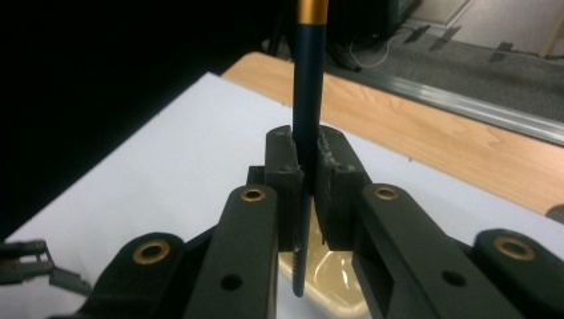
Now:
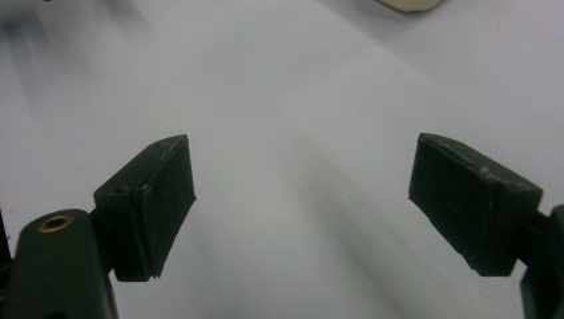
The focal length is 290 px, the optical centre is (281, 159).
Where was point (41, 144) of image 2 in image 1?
out of view
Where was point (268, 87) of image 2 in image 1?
out of view
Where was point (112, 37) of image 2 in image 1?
out of view
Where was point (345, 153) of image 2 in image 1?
out of view
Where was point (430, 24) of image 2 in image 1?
out of view
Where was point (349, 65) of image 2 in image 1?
out of view
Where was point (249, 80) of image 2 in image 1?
out of view
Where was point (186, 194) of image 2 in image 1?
on the gripper
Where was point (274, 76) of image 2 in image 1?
out of view
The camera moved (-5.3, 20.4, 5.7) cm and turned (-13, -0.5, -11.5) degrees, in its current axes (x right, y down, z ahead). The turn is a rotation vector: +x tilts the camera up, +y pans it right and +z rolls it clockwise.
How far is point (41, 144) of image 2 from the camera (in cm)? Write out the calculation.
Match in image 1: out of view, so can't triangulate
Depth ≈ 22.5 cm
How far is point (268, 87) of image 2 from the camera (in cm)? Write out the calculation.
Match in image 1: out of view, so can't triangulate
Depth ≈ 20.8 cm
